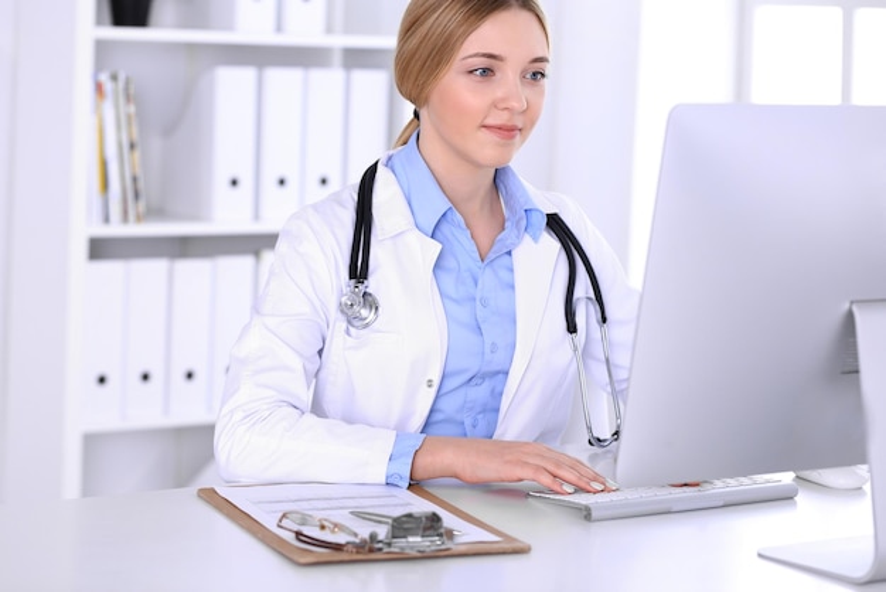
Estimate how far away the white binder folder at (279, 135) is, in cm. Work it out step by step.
Endpoints: (283, 67), (278, 222)
Real span ~ 34.0 cm
Apparent span = sqrt((283 - 278)**2 + (222 - 67)**2) = 155 px
Focal length ~ 1400 px
Distance from the camera = focal length * real span / apparent span = 1400 * 34.0 / 155 = 307.1 cm
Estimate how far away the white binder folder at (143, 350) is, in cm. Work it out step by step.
Endpoints: (148, 259), (144, 421)
Real span ~ 34.9 cm
Apparent span = sqrt((148 - 144)**2 + (421 - 259)**2) = 162 px
Distance from the camera = focal length * real span / apparent span = 1400 * 34.9 / 162 = 301.6 cm
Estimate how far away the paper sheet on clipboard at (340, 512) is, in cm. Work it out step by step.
Endpoints: (215, 487), (499, 540)
Real span ~ 33.1 cm
Apparent span = sqrt((499 - 215)**2 + (540 - 487)**2) = 289 px
Distance from the camera = focal length * real span / apparent span = 1400 * 33.1 / 289 = 160.3 cm
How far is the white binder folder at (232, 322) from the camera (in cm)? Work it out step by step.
Endpoints: (222, 256), (216, 414)
Real span ~ 34.9 cm
Apparent span = sqrt((222 - 216)**2 + (414 - 256)**2) = 158 px
Distance from the camera = focal length * real span / apparent span = 1400 * 34.9 / 158 = 309.2 cm
